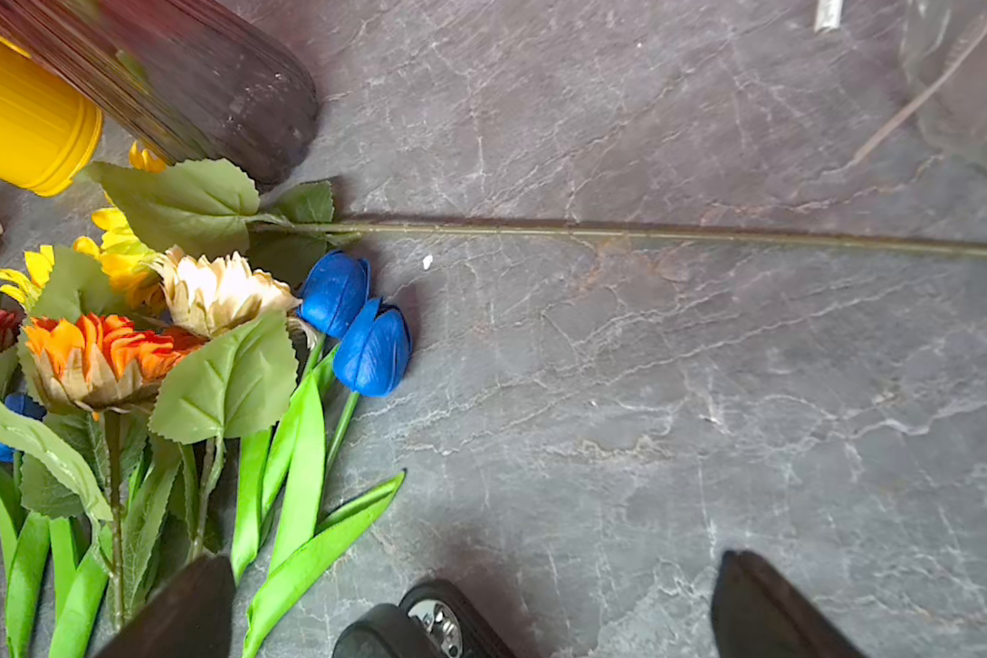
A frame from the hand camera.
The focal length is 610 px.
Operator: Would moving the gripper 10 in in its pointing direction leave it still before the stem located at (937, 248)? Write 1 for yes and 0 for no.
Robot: 0
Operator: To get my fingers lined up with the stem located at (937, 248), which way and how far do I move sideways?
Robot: right: 6.8 in
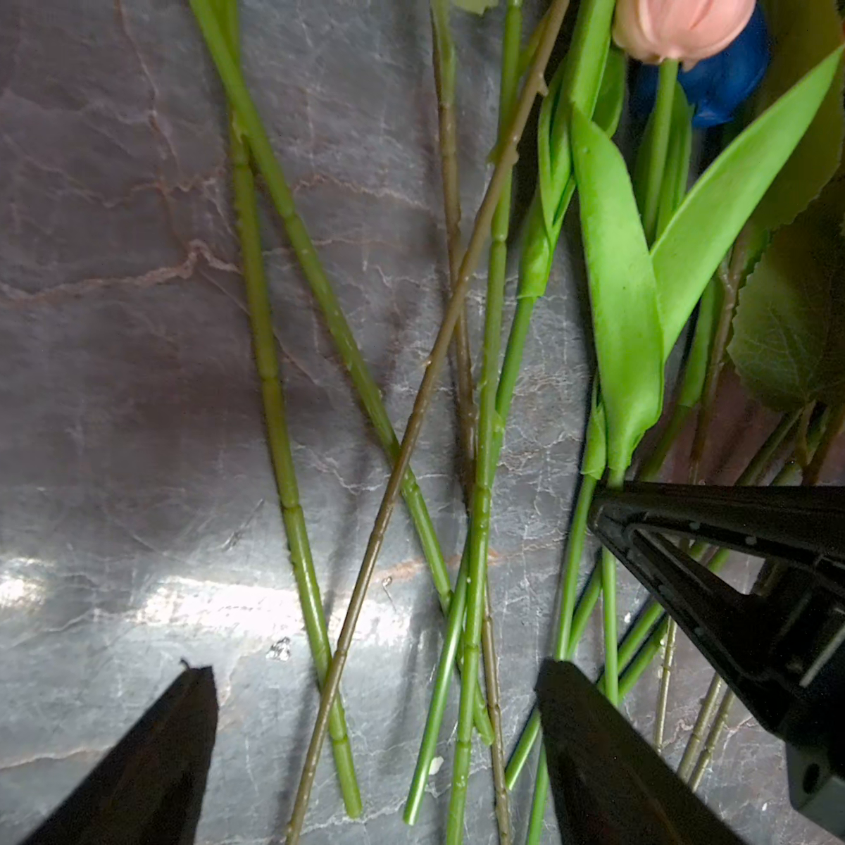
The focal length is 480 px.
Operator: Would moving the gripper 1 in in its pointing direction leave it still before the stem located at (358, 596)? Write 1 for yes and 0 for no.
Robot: 1
